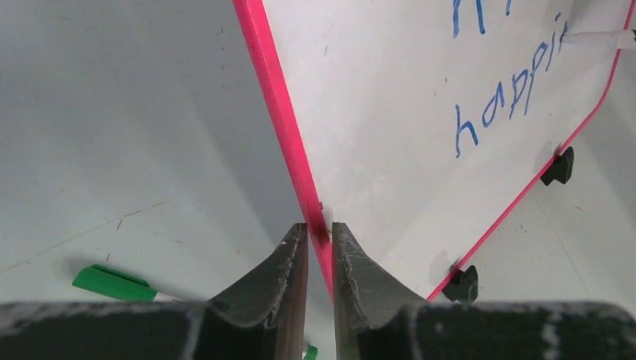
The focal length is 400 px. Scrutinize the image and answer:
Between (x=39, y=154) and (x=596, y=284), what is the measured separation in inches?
17.26

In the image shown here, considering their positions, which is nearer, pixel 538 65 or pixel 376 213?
pixel 376 213

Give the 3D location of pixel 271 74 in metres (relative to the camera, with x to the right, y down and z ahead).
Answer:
(-0.013, -0.030, 0.113)

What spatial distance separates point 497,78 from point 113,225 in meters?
0.244

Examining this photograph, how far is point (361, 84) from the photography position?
0.457 ft

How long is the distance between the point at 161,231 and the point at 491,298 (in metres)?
0.244

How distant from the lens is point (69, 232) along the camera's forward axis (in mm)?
244

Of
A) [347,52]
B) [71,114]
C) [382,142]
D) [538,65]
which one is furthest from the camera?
[71,114]

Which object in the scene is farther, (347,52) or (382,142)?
(382,142)

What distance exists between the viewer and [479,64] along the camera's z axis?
18.9cm

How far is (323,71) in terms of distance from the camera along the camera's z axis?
0.126 meters

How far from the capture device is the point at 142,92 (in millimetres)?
283

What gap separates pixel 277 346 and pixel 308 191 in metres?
0.083

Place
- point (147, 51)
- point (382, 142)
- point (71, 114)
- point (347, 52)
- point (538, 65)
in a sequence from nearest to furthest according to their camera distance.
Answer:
point (347, 52) → point (382, 142) → point (538, 65) → point (71, 114) → point (147, 51)

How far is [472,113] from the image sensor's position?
7.98 inches

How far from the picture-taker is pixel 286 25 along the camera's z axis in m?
0.111

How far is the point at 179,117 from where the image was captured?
0.286 meters

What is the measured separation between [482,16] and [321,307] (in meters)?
0.191

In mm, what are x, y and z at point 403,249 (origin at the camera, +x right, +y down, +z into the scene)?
(45, 36, 207)

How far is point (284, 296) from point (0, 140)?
0.259m

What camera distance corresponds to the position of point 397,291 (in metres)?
0.083

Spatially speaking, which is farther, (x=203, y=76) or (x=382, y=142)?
(x=203, y=76)

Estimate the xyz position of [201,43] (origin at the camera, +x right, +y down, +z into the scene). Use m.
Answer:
(-0.091, -0.106, 0.310)
